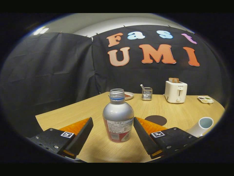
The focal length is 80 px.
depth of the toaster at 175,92 approx. 41.6 centimetres
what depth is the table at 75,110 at approx. 44.5 centimetres
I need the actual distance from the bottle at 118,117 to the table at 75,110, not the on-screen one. approx. 41.3 centimetres
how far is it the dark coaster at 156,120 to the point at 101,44 approx. 138.6 centimetres
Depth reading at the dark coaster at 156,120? approx. 28.9 centimetres
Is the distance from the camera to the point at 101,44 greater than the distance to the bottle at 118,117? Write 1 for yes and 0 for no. 1
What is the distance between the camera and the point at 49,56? approx. 64.7 centimetres
